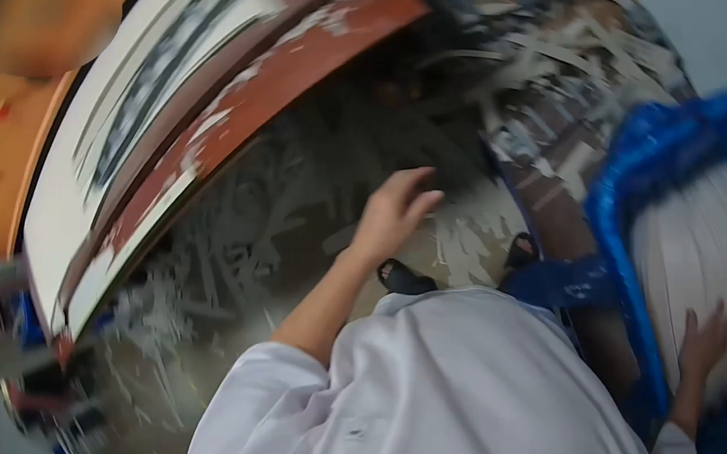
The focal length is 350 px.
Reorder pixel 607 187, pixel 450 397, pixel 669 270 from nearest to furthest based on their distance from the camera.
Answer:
1. pixel 450 397
2. pixel 607 187
3. pixel 669 270

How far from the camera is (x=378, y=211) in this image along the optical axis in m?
0.43

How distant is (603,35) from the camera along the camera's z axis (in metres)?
0.63

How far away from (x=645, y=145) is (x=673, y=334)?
33.6 cm

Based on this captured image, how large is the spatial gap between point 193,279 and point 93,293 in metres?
1.21

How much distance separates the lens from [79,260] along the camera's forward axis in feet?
2.15

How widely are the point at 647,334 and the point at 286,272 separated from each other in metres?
1.48

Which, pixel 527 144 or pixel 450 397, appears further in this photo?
pixel 527 144

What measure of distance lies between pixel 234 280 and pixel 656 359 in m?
1.75

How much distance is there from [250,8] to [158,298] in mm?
2081

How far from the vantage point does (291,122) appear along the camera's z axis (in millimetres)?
1457

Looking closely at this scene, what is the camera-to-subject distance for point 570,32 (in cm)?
66.1

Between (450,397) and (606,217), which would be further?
(606,217)

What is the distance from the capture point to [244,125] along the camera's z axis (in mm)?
488

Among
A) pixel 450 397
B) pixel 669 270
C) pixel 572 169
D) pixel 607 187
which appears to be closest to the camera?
pixel 450 397

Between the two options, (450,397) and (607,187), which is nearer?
(450,397)

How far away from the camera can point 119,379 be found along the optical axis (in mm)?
2525

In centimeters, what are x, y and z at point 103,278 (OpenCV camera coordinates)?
(-61.3, 9.9, 64.9)

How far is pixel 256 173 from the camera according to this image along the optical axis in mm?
1550

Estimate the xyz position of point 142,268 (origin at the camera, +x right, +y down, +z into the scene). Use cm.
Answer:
(-148.4, 23.3, 199.4)

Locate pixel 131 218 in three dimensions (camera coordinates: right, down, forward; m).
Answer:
(-0.477, -0.031, 0.605)

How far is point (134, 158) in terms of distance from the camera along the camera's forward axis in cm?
54.5

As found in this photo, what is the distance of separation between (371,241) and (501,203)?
95.6 cm
